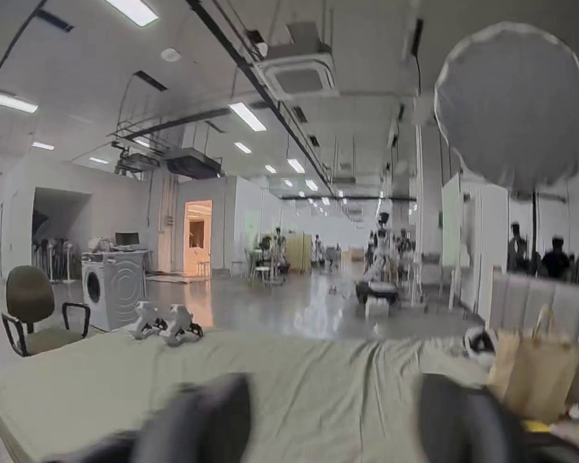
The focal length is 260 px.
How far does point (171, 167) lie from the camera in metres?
7.246

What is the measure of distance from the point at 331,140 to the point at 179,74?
499.3 cm

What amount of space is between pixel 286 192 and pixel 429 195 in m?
4.371

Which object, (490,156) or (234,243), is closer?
(490,156)

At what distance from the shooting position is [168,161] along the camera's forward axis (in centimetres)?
696.2

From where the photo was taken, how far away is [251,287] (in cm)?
592.8

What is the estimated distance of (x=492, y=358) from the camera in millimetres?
676

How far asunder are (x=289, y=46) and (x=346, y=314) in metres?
3.831

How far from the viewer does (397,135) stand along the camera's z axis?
6.955 metres

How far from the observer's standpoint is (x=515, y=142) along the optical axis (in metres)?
0.890

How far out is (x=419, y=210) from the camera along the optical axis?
5.640 metres

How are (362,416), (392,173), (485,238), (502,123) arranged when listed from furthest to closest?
(392,173) → (485,238) → (502,123) → (362,416)

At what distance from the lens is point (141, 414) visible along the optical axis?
52.8cm

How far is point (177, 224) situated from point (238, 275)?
8.666ft

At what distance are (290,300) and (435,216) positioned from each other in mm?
3838

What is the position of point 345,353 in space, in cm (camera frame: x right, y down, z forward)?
(22.5, 51.2, 101.0)

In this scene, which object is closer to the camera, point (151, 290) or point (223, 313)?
point (223, 313)

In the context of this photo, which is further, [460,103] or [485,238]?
[485,238]

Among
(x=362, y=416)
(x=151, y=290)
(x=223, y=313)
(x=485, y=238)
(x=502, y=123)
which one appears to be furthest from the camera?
(x=151, y=290)

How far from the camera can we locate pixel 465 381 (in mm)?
649

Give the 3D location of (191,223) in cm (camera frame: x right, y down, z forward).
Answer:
(-312.6, -31.9, 811.5)

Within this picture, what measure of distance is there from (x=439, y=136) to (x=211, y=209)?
21.772 feet

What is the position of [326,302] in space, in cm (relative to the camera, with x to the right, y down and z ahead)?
(62.0, 121.5, 434.9)
